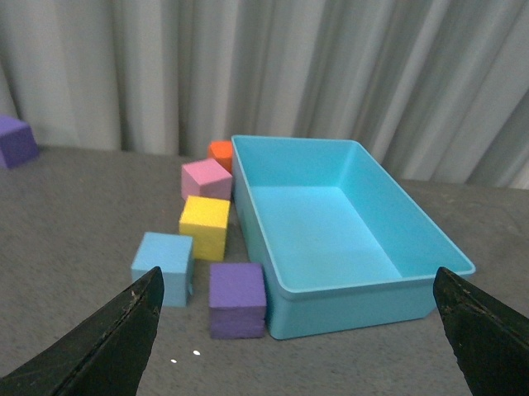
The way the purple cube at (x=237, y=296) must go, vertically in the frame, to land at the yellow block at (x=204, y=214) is up.
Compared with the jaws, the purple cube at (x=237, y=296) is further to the left in the image.
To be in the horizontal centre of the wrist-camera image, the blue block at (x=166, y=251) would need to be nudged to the right.
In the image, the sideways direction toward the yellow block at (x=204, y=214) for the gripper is left.
